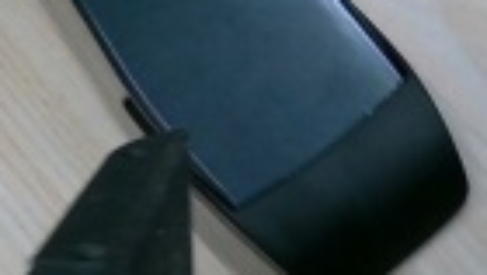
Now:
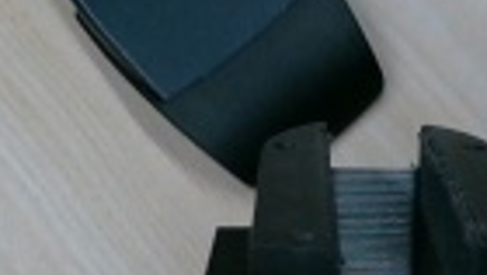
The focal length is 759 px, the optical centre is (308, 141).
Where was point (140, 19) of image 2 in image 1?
[207, 113]
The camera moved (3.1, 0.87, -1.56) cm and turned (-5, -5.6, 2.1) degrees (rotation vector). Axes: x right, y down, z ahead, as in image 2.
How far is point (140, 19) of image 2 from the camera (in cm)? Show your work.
In image 1: (207, 113)
Lens distortion: small
Without the rotation = (207, 113) rotated by (5, 5.6, -2.1) degrees = (279, 49)
Disparity in x = 279 - 140 = 139 px
Pixels from centre = 279 - 308 = -29 px
Depth = (focal length * move right - pixels from centre * move ahead) / disparity = (759 * 3.1 - (-29) * (-1.56)) / 139 = (2352.9 - 45.24) / 139 = 2307.66 / 139 = 16.6 cm
